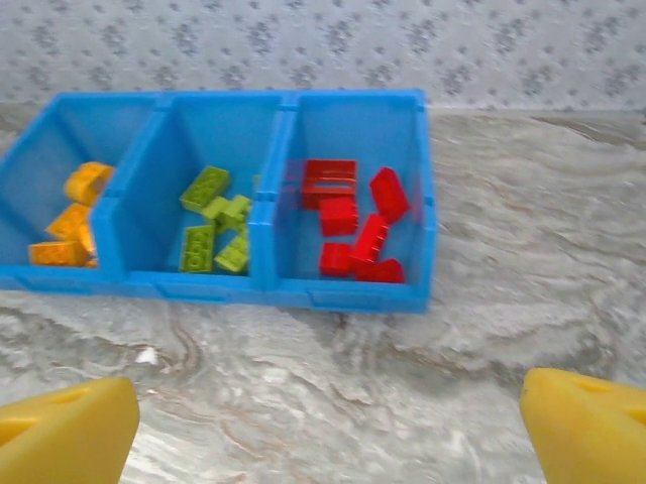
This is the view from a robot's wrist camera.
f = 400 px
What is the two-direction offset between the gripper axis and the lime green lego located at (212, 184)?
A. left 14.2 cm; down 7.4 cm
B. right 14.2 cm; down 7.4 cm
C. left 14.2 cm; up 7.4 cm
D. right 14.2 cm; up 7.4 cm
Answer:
A
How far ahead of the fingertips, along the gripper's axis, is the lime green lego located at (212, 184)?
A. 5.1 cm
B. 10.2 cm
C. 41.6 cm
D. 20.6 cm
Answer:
C
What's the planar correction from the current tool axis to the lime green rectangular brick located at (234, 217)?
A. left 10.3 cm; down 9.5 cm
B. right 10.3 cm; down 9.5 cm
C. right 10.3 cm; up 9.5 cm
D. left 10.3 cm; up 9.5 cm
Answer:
A
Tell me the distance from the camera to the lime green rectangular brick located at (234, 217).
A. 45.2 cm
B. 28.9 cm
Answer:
A
